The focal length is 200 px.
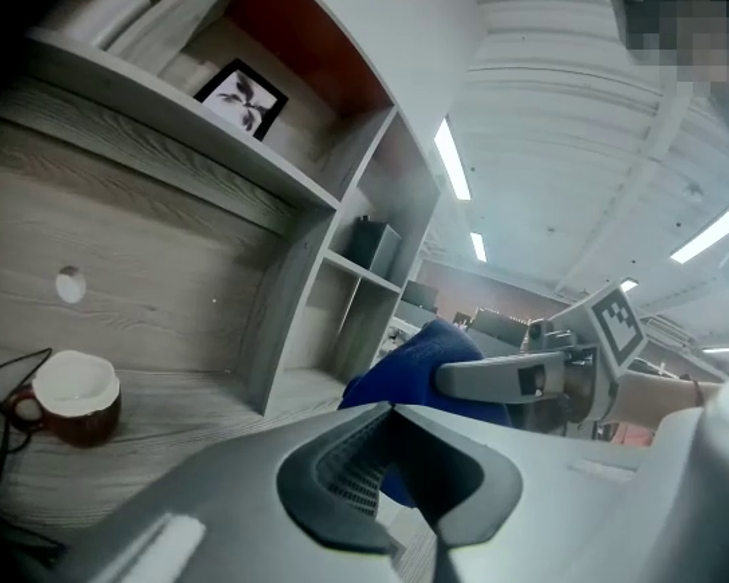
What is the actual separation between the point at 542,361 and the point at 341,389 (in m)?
0.44

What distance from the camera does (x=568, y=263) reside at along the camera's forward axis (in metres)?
2.67

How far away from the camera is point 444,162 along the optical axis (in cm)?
183.7

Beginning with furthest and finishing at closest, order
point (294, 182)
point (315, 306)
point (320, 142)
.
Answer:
1. point (315, 306)
2. point (320, 142)
3. point (294, 182)

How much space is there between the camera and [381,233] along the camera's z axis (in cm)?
43.6

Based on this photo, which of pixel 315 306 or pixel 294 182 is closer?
pixel 294 182

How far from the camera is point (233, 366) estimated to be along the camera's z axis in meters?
0.35

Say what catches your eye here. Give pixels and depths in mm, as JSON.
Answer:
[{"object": "blue cloth", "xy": [409, 358], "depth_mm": 152}]

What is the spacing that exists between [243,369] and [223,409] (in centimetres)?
9.9

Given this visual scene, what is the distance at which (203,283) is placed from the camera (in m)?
0.29

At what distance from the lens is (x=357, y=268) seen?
1.118 feet

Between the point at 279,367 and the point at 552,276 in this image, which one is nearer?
the point at 279,367

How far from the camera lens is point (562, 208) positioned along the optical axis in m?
1.85

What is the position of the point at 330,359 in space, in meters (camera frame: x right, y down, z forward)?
(-0.098, 0.190, 0.546)

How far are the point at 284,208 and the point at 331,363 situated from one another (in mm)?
405

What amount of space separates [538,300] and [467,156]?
3.95 m

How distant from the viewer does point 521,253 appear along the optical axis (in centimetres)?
340.3

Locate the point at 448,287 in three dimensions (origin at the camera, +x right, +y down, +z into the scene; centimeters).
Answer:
(231.2, -13.4, 530.4)
